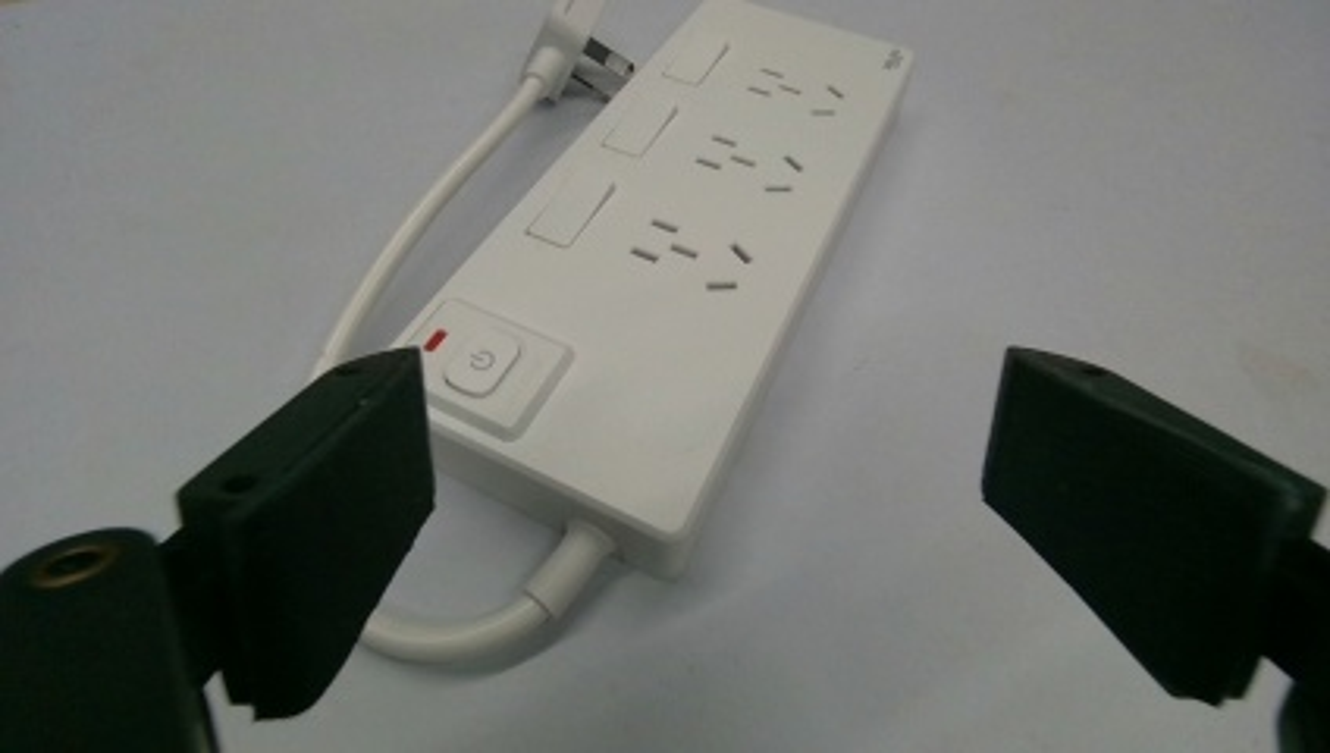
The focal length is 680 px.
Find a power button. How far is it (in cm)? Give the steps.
Pixel: (481, 362)
Opposite edges: (461, 389), (501, 333)
Apparent span = √((501 - 461)² + (389 - 333)²) = 69 px
Real span ≈ 1.7 cm
Depth = focal length × real span / apparent span = 680 × 1.7 / 69 = 16.8 cm
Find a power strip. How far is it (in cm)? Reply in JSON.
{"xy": [603, 331], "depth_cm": 17.2}
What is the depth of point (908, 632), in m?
0.158
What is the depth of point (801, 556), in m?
0.167
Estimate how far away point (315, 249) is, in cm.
21.5
